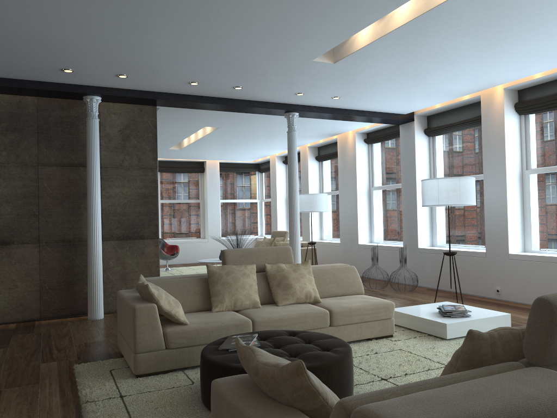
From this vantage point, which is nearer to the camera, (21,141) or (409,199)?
(21,141)

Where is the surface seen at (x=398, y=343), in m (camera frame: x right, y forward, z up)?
(1.15, 4.64, -1.29)

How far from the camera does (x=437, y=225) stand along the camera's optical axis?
27.7ft

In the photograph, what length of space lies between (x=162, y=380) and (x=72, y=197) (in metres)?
3.59

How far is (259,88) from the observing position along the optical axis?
6.48m

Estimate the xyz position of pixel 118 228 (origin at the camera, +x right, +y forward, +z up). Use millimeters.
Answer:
(-2213, 6664, -274)

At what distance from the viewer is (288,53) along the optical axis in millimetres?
5118

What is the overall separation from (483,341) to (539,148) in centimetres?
585

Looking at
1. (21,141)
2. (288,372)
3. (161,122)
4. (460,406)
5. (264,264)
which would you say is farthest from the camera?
(161,122)

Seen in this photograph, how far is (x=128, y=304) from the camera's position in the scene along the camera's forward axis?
3.98 meters

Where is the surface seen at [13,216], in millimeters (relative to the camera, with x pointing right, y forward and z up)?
(-3359, 6123, -93)

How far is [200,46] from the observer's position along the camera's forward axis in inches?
191

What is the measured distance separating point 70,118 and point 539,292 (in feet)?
21.7

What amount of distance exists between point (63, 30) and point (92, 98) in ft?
6.36

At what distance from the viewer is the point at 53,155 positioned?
20.8 feet

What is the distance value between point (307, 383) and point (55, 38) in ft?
14.0

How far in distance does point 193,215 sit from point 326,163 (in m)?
4.70

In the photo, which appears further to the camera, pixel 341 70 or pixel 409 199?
pixel 409 199

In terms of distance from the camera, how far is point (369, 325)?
4728 millimetres

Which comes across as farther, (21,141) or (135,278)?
(135,278)

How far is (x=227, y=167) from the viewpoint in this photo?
14.8m

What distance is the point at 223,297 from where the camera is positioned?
4.50 m

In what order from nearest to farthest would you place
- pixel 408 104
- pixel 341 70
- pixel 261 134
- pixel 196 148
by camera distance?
pixel 341 70
pixel 408 104
pixel 261 134
pixel 196 148
